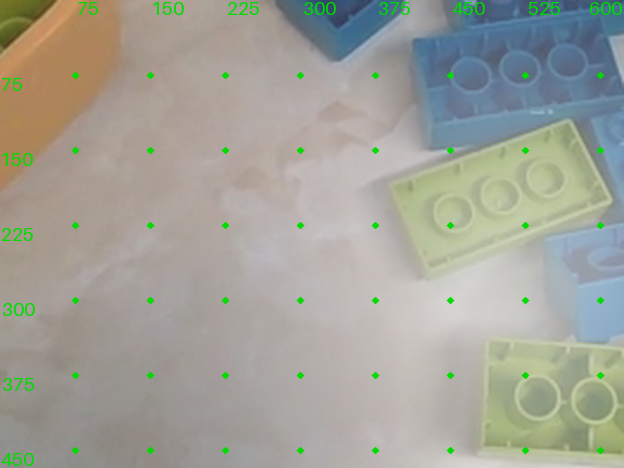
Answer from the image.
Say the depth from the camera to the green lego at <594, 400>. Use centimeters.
About 26.2 cm.
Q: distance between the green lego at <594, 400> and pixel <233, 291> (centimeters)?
Roughly 11.3 cm in a straight line.
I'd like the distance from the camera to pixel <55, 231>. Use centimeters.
30.2 cm from the camera.
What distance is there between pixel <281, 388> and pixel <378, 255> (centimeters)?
approx 5.0 cm
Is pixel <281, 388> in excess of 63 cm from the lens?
nope
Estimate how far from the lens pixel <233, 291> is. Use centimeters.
Approximately 29.2 cm.
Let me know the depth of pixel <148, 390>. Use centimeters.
Close to 28.3 cm.
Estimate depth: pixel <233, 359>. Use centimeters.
28.5 cm.
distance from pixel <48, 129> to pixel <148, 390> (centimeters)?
It comes to 8.5 cm.
